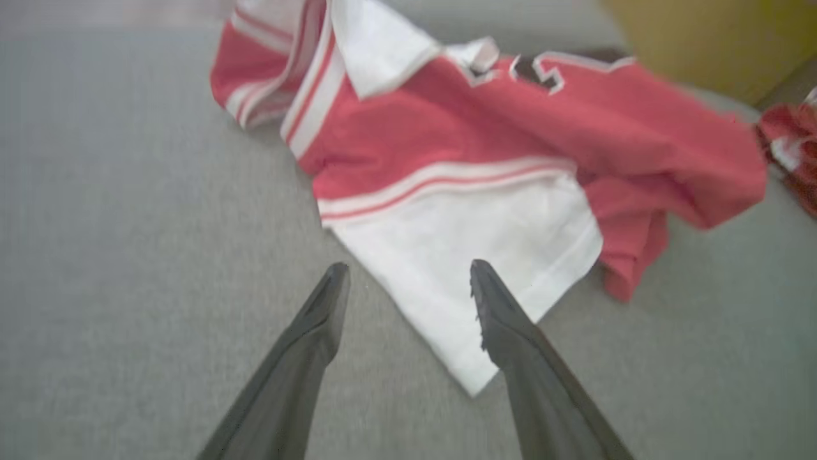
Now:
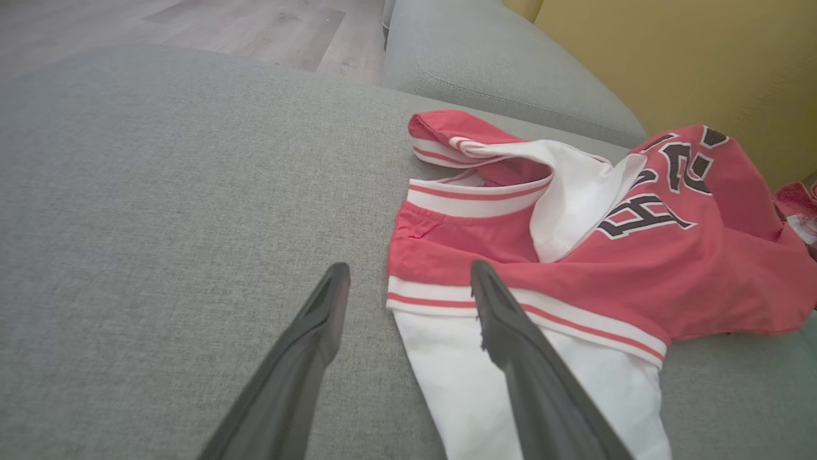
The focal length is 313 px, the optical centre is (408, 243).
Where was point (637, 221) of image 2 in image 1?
moved
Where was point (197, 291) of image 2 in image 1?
[200, 373]
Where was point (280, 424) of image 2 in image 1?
on the gripper
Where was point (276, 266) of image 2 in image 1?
[274, 324]
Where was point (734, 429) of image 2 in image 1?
[720, 387]
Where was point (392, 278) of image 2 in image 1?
moved
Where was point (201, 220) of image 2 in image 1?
[179, 286]
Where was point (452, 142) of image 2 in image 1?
moved
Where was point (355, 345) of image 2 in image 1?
[372, 394]
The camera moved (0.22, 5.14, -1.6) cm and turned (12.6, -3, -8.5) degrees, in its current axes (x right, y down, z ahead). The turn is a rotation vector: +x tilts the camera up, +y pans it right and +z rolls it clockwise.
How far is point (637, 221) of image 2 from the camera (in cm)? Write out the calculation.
Same point in image 1: it moved, so can't triangulate
Depth ≈ 18.8 cm
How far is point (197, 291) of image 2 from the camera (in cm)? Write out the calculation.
Same point in image 1: (200, 373)
Lens distortion: small
Corrected for the turn = (200, 373) rotated by (-12.6, 3, 8.5) degrees = (178, 421)
Shift in y = 421 − 291 = 130 px
Pixels from centre = 421 − 243 = 178 px
Depth = (focal length × move down − pixels from centre × move ahead) ÷ shift = (313 × 5.14 − 178 × (-1.6)) ÷ 130 = (1608.82 − (-284.8)) ÷ 130 = 1893.62 ÷ 130 = 14.6 cm
